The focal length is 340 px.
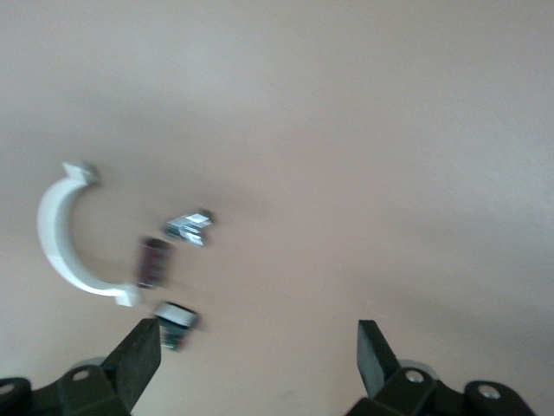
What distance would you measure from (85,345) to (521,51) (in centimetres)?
66.5

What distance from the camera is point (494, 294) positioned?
1.220ft

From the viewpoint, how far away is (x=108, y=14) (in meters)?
0.40

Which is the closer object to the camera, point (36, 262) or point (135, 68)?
point (135, 68)

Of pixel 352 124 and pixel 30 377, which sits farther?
pixel 30 377

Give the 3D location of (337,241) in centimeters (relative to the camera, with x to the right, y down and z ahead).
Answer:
(6.8, 3.5, 39.6)

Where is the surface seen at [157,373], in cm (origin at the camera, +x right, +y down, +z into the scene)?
(-17.9, 23.8, 48.9)

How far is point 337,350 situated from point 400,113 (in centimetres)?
29.4

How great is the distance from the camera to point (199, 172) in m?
0.41

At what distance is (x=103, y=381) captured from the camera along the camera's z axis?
10.1 centimetres

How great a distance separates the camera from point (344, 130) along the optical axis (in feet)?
1.21

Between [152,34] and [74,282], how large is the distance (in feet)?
1.11

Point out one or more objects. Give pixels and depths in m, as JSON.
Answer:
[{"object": "curved white clamp", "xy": [63, 237], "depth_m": 0.470}, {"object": "pale cap", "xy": [177, 318], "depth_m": 0.434}]

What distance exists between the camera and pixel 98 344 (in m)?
0.50

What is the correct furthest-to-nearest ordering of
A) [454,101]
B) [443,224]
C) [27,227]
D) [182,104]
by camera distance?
[27,227], [182,104], [443,224], [454,101]

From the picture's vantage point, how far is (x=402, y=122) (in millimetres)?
356

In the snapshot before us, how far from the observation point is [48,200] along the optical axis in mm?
464

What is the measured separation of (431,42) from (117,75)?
1.179 feet
